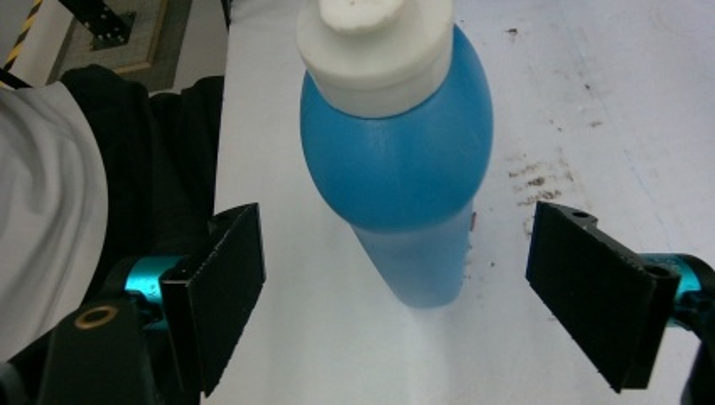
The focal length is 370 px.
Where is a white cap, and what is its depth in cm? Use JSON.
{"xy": [373, 43], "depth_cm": 6.5}
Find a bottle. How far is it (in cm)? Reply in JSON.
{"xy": [395, 102], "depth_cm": 7.4}
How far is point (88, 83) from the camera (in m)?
0.329
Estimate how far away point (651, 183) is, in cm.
23.0
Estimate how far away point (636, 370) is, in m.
0.070
